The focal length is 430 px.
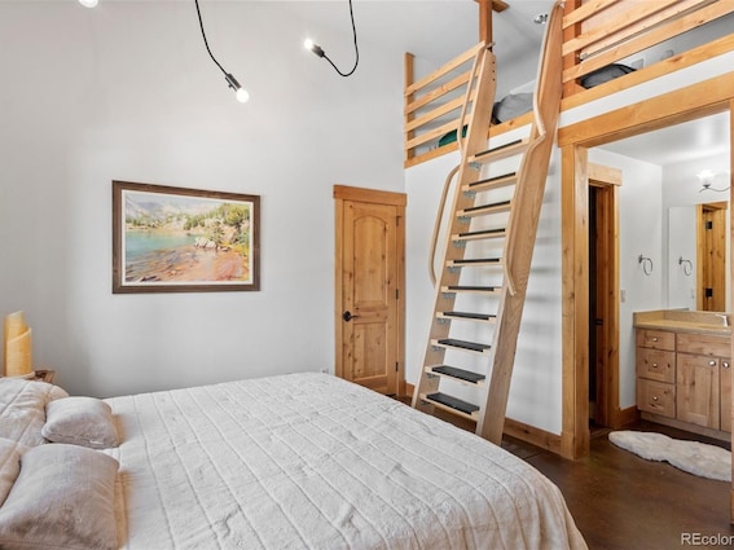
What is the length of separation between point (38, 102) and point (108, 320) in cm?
149

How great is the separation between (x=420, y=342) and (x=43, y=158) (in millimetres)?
3351

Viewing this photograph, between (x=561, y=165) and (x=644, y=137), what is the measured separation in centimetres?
82

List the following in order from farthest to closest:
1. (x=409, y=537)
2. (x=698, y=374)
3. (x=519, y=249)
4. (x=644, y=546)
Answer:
1. (x=698, y=374)
2. (x=519, y=249)
3. (x=644, y=546)
4. (x=409, y=537)

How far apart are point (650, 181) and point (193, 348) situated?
4.26 meters

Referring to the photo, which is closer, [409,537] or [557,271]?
[409,537]

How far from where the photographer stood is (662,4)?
2.45 m

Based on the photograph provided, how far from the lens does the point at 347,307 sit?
4035 millimetres

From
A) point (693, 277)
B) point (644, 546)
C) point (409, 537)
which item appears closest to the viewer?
point (409, 537)

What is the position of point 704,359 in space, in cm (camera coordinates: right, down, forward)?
(260, 65, 342)

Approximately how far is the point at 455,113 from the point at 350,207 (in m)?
1.59

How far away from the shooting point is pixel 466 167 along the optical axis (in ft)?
11.1

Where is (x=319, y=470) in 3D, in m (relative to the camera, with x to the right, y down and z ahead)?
(-0.16, 0.66, 1.44)

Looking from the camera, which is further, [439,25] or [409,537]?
[439,25]

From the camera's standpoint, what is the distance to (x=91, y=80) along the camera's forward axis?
2.88 m

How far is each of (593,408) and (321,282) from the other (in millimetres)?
2608

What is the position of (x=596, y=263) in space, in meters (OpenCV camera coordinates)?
(2.00, -0.10, 3.84)

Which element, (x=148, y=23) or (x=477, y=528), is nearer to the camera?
(x=477, y=528)

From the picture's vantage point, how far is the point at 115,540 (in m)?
1.02

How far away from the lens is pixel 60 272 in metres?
2.78

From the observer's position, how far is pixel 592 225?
12.6ft

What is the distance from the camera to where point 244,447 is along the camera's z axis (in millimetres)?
1624

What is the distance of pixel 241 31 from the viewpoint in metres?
3.45
